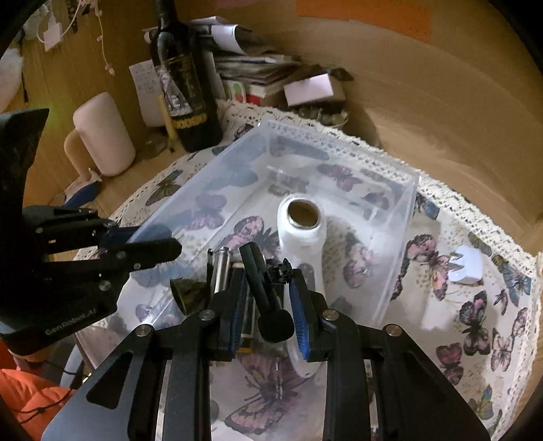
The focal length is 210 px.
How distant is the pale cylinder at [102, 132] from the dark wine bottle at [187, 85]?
16.9 centimetres
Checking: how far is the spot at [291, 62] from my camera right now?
23.8 centimetres
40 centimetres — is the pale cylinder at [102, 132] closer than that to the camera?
Yes
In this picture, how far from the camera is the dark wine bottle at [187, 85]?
22.5 centimetres
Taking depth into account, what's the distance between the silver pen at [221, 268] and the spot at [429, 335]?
20.6 centimetres
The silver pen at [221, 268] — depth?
17.1 centimetres
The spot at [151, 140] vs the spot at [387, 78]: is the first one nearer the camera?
No
